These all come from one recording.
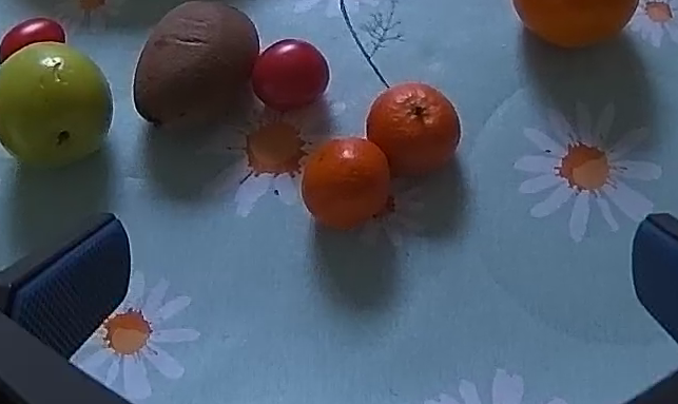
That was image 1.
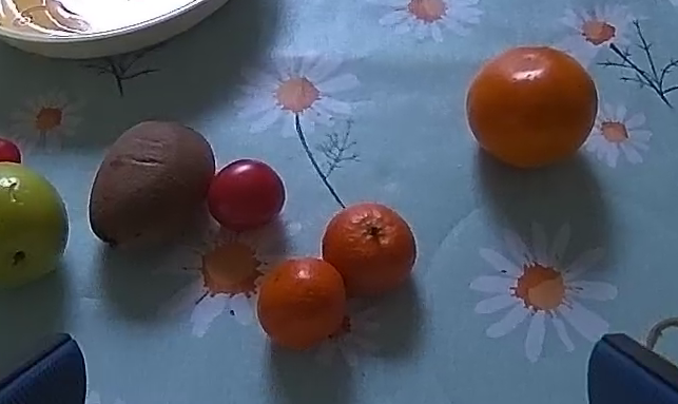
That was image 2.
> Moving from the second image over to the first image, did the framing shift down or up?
down
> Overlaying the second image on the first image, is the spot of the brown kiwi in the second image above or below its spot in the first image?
below
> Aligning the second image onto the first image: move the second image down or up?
up
